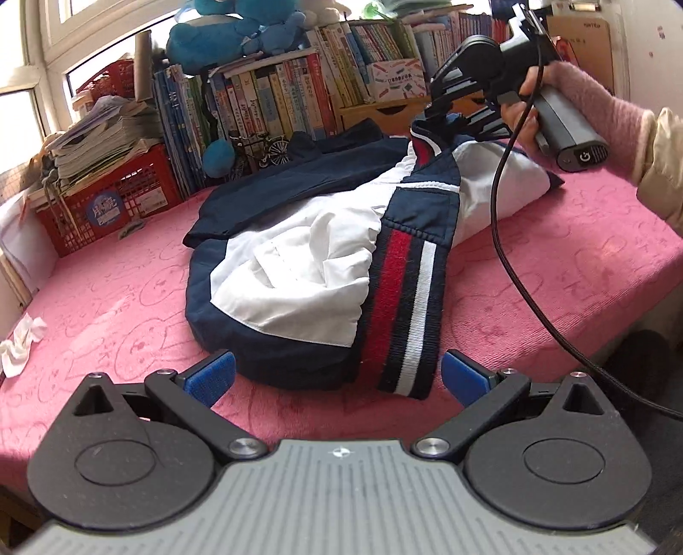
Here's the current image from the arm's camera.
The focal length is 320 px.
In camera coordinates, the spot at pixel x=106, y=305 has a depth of 31.4 cm.
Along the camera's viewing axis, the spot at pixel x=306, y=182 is 39.2 cm out.
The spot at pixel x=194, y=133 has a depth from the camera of 55.0 cm.
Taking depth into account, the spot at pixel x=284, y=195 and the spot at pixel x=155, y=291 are 19.0 cm apart.
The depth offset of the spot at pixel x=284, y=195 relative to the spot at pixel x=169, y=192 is -19.5 cm.
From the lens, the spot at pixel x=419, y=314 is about 18.4 cm away.
